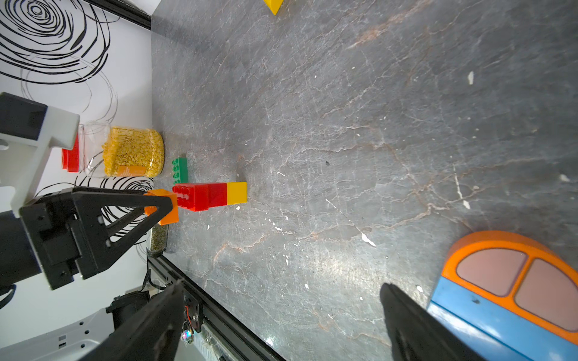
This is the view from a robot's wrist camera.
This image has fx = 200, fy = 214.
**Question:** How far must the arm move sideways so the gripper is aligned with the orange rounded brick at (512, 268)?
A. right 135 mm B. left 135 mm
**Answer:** A.

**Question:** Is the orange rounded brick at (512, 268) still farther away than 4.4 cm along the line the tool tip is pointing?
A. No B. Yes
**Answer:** A.

